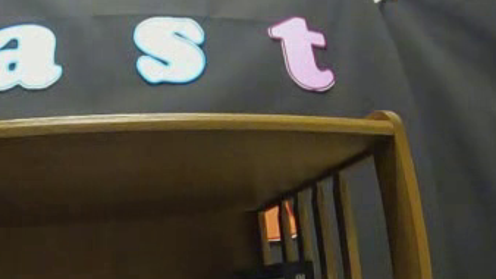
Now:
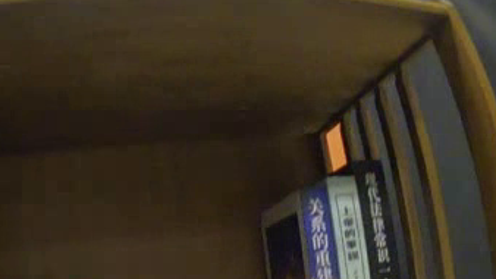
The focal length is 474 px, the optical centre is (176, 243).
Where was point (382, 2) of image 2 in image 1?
[325, 126]
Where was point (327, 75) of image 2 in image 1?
[268, 176]
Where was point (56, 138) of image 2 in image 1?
out of view
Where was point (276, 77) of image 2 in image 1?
[215, 178]
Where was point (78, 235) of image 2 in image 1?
out of view
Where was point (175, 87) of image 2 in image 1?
[113, 187]
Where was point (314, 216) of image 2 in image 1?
out of view
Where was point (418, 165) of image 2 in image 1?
[347, 272]
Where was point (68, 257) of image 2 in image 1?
out of view
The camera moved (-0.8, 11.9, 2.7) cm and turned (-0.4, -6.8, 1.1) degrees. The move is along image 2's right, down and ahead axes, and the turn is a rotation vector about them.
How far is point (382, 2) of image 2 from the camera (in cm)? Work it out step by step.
Match in image 1: (325, 126)
Lens distortion: too large to triangulate
Depth by eye ≈ 32.5 cm
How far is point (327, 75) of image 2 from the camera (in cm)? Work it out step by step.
Match in image 1: (268, 176)
Lens distortion: too large to triangulate
Depth by eye ≈ 47.3 cm
